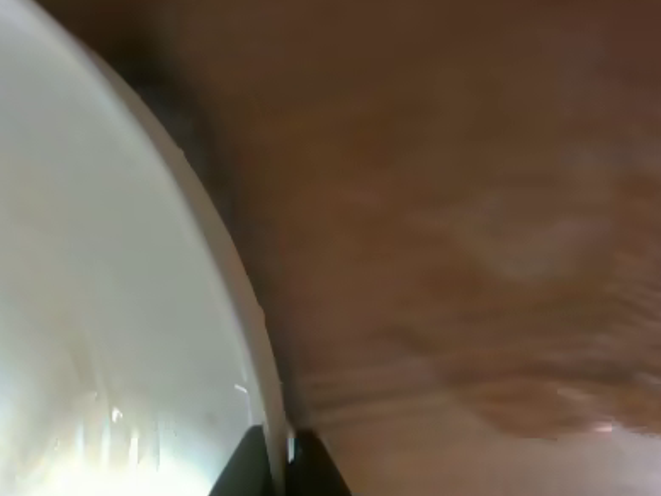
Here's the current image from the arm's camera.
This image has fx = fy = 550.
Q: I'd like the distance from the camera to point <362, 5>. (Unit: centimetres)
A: 21.7 centimetres.
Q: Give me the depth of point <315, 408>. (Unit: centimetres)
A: 25.3 centimetres.
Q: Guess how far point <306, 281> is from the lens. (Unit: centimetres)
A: 24.2 centimetres.
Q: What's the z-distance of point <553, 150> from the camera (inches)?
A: 8.5 inches.
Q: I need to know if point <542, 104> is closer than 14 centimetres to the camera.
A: No.
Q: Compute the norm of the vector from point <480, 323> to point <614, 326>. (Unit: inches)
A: 1.9 inches.
